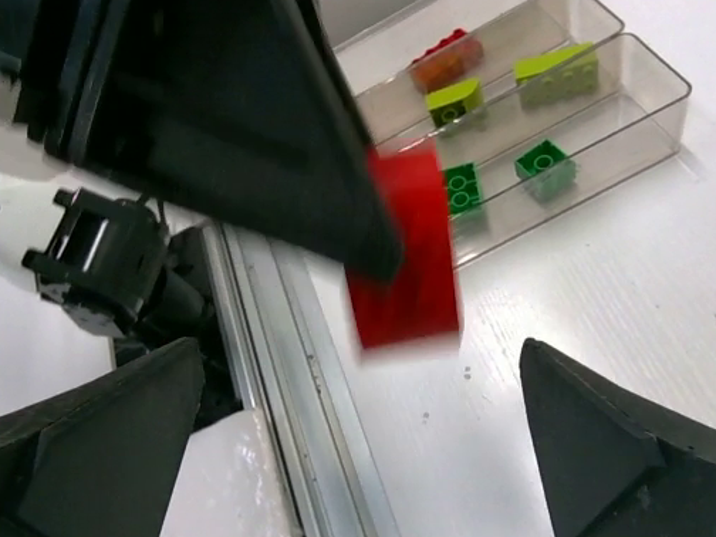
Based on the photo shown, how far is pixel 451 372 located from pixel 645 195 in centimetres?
19.1

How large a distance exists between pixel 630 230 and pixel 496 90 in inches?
7.32

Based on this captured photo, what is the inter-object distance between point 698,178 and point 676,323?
0.376ft

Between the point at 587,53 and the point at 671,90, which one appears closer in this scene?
the point at 671,90

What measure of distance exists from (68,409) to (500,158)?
416mm

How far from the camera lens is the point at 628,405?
95 mm

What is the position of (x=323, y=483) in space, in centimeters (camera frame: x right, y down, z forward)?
(-2.4, 15.1, 38.7)

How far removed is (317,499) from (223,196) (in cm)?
30.3

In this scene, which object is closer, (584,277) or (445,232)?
(445,232)

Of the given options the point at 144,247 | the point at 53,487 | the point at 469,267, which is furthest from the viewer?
the point at 469,267

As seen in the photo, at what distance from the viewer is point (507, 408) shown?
35.9cm

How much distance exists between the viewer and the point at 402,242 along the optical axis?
0.146 meters

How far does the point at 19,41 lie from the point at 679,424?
0.147 m

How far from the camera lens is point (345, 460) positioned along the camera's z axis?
388mm

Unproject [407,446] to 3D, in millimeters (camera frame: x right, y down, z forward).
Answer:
(33, 120, 372)

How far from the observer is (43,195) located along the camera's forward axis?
1.200ft

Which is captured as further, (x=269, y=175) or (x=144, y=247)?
(x=144, y=247)

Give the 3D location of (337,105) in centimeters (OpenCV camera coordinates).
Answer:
(-0.5, -3.9, 13.5)

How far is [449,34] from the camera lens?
0.557 metres

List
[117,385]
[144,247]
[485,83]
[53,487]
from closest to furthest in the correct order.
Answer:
[53,487] → [117,385] → [144,247] → [485,83]

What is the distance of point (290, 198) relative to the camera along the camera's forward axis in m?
0.137

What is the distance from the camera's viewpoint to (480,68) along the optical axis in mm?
491

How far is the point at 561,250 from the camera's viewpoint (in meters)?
0.399
